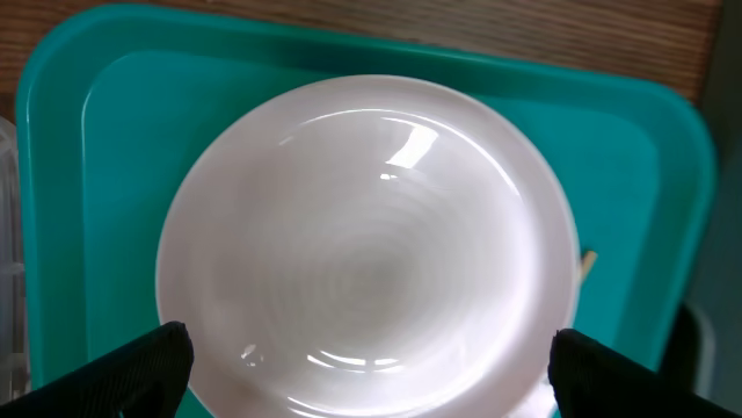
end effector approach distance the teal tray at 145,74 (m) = 0.100
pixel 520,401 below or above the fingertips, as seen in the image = below
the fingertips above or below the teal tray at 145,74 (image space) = below
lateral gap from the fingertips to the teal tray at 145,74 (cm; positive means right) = -9.7
